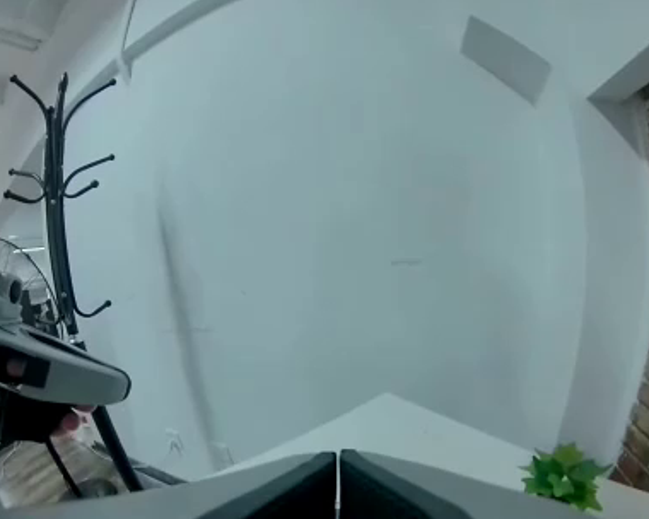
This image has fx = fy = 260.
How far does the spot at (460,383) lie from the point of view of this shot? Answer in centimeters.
58.0
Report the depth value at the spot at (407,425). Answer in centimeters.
41.4
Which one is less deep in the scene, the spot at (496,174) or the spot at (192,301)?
spot at (496,174)
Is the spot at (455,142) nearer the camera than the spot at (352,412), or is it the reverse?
spot at (352,412)
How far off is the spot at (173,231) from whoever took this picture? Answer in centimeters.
85.5
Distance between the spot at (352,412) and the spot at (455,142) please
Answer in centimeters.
68.6
